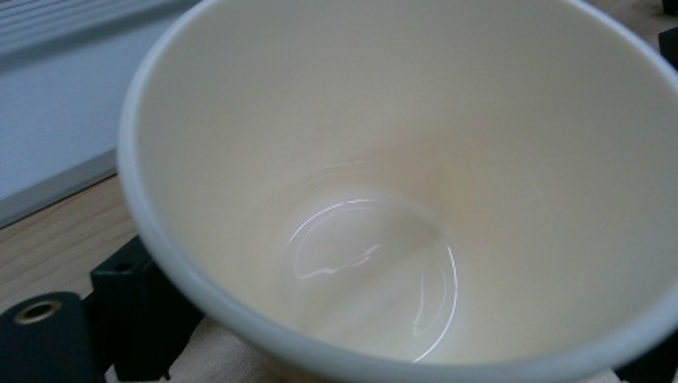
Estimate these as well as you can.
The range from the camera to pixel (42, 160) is 14.2 cm.
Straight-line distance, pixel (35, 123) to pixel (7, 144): 1.4 cm.
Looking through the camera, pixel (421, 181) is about 12.0 cm away.
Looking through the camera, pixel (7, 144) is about 14.7 cm away.
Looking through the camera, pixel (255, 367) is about 11.3 cm away.
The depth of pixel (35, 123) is 15.3 cm.
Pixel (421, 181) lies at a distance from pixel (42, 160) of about 15.3 cm.
